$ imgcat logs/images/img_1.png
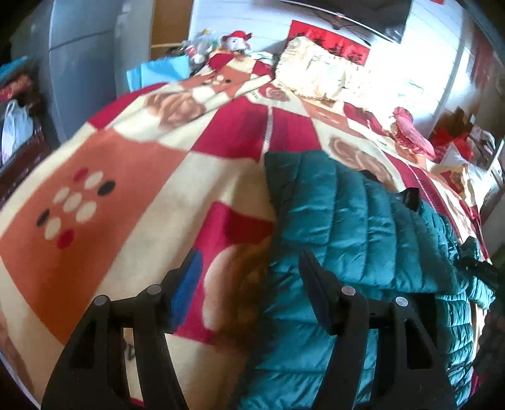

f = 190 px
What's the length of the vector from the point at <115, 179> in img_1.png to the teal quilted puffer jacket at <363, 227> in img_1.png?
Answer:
Just about 337 mm.
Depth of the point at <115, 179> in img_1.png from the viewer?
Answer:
It's 243 mm away.
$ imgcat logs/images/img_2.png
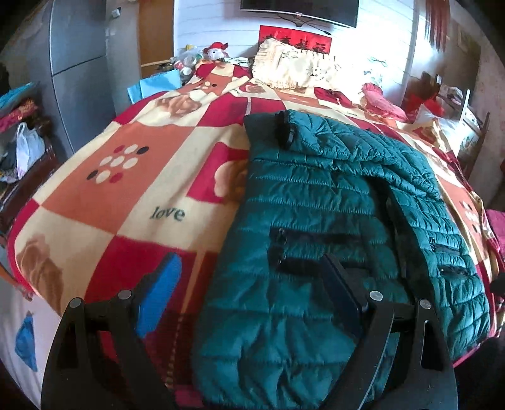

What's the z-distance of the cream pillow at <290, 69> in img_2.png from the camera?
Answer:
It's about 914 mm away.
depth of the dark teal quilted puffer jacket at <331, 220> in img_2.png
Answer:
It's 228 mm away.
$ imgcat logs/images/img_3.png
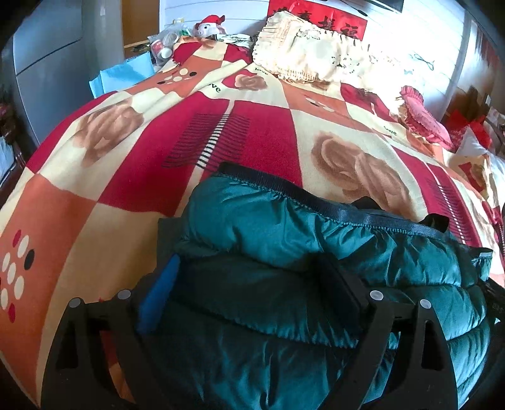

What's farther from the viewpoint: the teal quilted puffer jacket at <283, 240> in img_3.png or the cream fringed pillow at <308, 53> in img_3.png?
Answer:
The cream fringed pillow is farther.
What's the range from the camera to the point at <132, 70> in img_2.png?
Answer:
It's roughly 1153 mm from the lens.
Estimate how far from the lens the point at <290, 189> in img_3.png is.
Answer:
119 mm from the camera.
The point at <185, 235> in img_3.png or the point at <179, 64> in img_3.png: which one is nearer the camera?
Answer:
The point at <185, 235> in img_3.png is in front.
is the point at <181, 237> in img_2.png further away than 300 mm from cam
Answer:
No.
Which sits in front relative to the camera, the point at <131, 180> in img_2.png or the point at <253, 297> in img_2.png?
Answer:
Pretty sure it's the point at <253, 297> in img_2.png.
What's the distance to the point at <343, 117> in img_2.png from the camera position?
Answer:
That's 607 mm.
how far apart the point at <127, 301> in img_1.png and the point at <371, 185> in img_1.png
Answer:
Around 293 mm, point to point.
